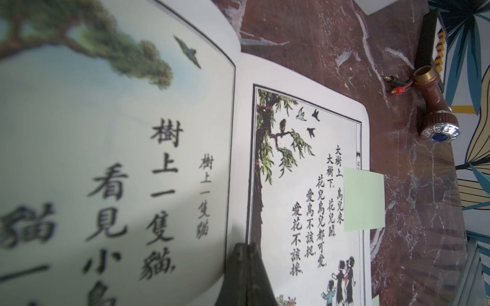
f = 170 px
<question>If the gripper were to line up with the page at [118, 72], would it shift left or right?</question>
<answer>left</answer>
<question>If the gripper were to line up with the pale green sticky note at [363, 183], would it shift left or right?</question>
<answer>right</answer>
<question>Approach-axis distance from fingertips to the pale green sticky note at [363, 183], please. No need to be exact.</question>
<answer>0.08 meters</answer>
